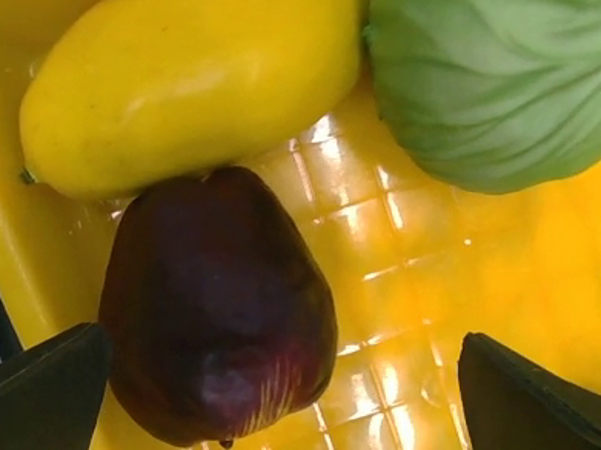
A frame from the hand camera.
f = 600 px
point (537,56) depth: 14.9 centimeters.
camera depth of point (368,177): 23.2 centimeters.
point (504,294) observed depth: 24.1 centimeters.
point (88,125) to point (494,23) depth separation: 2.4 centimeters.
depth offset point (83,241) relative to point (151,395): 4.5 centimeters.
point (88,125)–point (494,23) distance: 11.1 centimeters.
